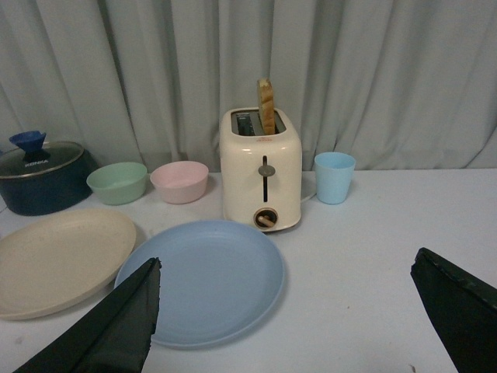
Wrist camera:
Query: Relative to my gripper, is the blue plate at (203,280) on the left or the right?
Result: left
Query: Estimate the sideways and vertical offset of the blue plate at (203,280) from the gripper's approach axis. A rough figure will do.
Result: 7 centimeters to the left / 26 centimeters down
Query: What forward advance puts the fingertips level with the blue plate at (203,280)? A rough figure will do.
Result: 24 centimeters
